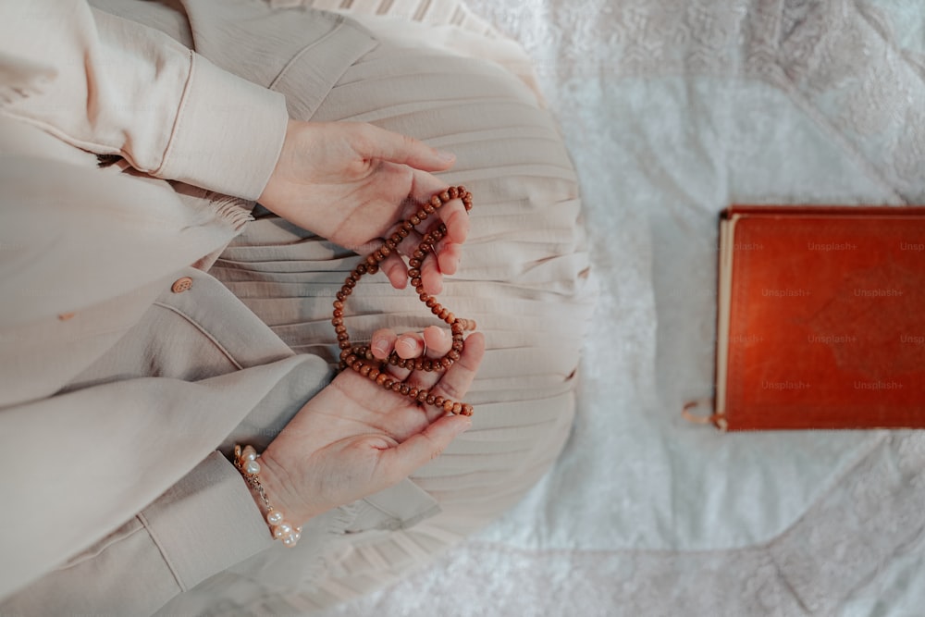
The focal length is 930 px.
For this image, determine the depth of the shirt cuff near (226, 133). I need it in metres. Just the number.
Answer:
0.621
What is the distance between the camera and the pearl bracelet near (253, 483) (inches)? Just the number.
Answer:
25.4
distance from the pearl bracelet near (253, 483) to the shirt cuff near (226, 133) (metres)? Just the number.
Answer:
0.240
